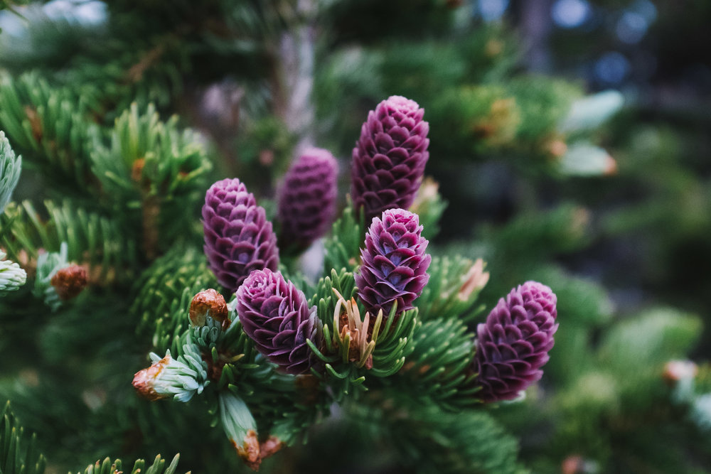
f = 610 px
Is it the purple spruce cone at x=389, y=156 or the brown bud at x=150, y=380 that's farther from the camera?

purple spruce cone

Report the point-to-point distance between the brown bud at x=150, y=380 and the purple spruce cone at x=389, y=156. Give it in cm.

8.7

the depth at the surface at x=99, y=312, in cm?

22.6

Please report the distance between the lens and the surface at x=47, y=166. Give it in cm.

21.5

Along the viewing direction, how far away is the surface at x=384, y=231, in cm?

14.9

